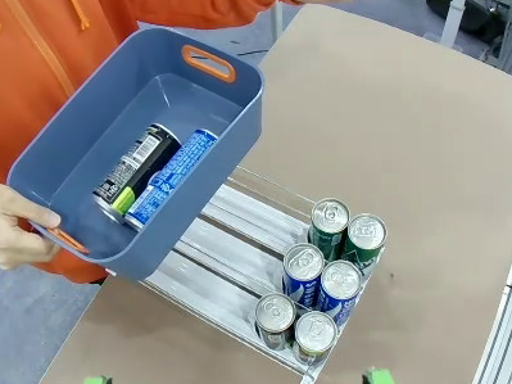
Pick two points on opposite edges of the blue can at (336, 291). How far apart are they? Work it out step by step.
Physical size: about 4.7 cm
Edge pixels: (321, 285), (356, 299)
Apparent size = sqrt((356 - 321)^2 + (299 - 285)^2) = 38 px
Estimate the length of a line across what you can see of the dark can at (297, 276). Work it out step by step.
Physical size: about 4.5 cm
Edge pixels: (284, 276), (320, 276)
Apparent size = 320 - 284 = 36 px
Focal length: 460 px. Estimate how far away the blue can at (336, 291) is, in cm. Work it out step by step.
Distance = focal length * physical size / apparent size = 460 * 4.7 / 38 = 56.9 cm
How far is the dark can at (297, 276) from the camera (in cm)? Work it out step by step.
Distance = focal length * physical size / apparent size = 460 * 4.5 / 36 = 57.5 cm
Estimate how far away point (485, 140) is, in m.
0.80
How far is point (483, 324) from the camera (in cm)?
65.4
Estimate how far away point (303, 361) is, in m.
0.62
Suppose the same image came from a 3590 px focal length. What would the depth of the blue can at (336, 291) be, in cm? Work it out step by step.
Distance = focal length * physical size / apparent size = 3590 * 4.7 / 38 = 444.0 cm
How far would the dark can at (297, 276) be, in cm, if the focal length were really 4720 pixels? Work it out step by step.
Distance = focal length * physical size / apparent size = 4720 * 4.5 / 36 = 590.0 cm
